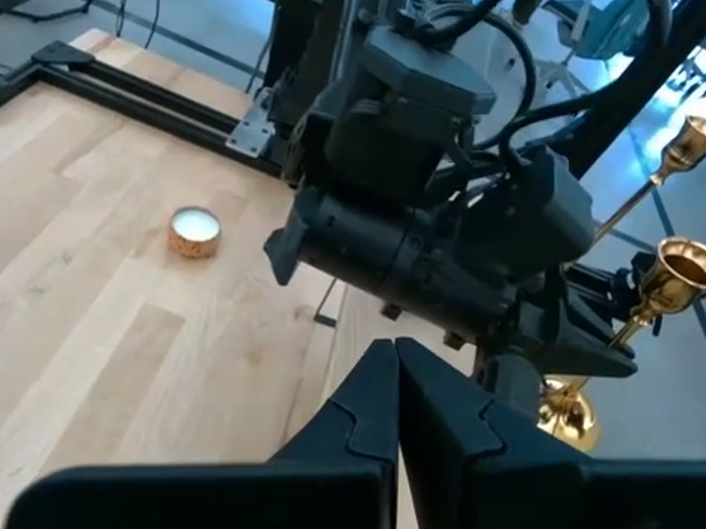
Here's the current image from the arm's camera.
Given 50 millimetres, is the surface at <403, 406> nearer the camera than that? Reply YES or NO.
NO
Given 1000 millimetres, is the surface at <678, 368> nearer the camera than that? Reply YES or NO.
NO
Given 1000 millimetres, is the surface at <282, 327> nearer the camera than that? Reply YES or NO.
YES
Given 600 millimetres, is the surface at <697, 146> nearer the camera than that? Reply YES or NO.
YES
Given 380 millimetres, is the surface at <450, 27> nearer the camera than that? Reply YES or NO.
YES
